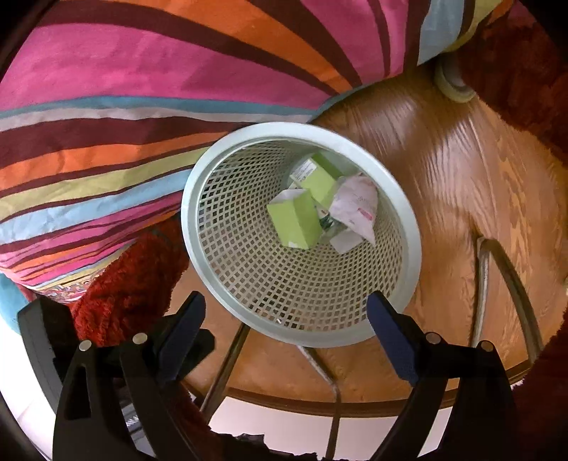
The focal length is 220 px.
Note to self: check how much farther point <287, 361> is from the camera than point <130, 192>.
About 552 mm
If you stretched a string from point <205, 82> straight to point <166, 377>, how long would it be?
About 126 mm
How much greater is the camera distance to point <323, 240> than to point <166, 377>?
About 327 mm
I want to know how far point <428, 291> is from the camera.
About 392 mm
